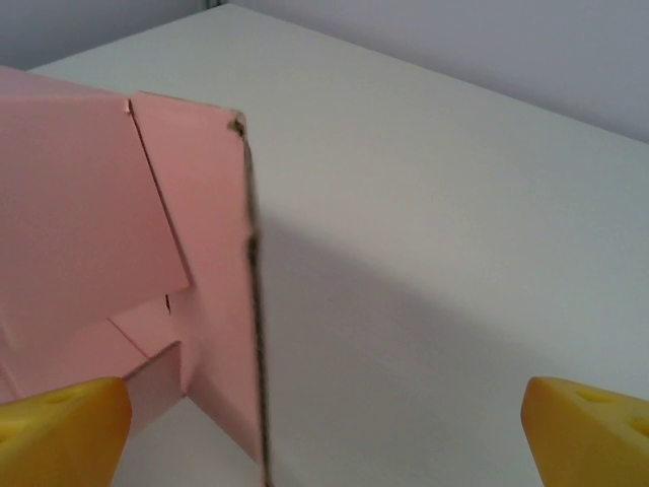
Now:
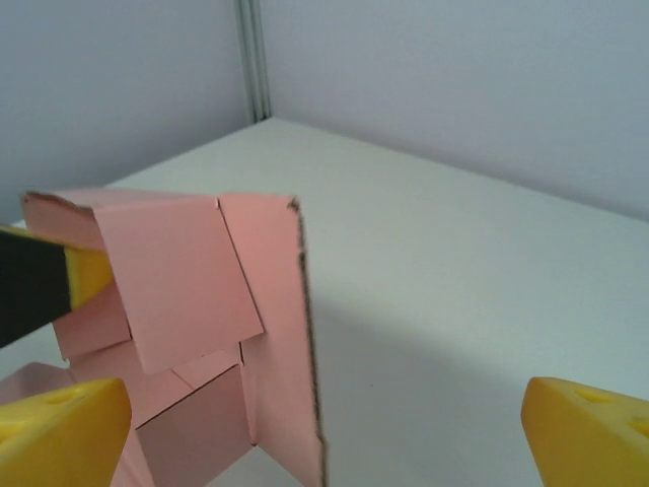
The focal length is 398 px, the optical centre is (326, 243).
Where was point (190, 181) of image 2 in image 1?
[128, 75]
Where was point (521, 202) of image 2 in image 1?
[501, 113]
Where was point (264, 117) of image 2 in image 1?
[218, 3]
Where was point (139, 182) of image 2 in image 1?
[65, 73]
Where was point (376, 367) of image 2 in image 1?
[338, 286]
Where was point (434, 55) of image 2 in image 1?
out of view
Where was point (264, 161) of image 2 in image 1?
[217, 56]
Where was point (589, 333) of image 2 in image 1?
[561, 252]
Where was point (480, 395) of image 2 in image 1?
[446, 314]
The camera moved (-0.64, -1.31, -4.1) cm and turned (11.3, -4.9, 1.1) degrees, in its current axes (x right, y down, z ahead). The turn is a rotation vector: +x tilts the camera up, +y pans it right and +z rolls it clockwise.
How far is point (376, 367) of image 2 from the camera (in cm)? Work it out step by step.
In image 1: (338, 286)
Lens distortion: small
With the camera's turn undone = (338, 286) rotated by (-11.3, 4.9, -1.1) degrees = (375, 368)
Shift in x = 375 - 376 = -1 px, too small to triangulate
Estimated depth ≈ 33.0 cm
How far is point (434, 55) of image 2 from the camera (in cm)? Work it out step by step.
In image 1: out of view, so can't triangulate
Estimated depth ≈ 58.7 cm
